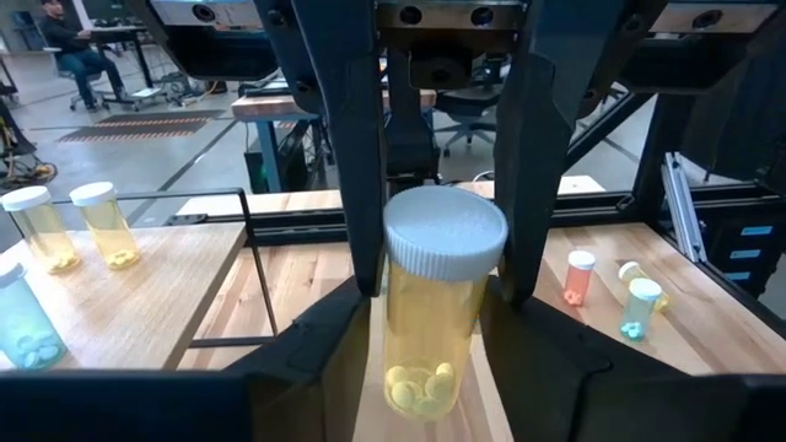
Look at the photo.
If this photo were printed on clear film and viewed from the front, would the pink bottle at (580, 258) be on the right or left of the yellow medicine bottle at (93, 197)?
right
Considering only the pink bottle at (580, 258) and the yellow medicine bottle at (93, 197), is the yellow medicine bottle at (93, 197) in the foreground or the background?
the foreground
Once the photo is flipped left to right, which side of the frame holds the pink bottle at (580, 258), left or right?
left
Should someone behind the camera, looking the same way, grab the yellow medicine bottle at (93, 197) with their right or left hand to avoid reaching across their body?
left
